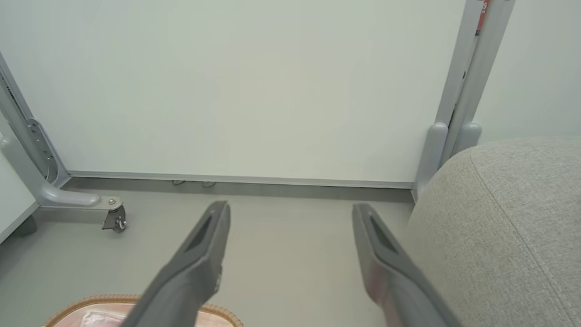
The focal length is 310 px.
So how far away from us is pixel [368, 72] in this picture? Roughly is fine. The camera is 626 millimetres from pixel [368, 72].
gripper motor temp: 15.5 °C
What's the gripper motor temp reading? The gripper motor temperature reads 15.5 °C.
Pixel [81, 311] nearer to the lens than pixel [96, 257]? (Y/N) Y
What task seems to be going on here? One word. Unclear
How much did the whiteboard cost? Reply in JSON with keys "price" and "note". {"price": null, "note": "can't tell from the photo"}
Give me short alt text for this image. Gripper facing a whiteboard on wheels
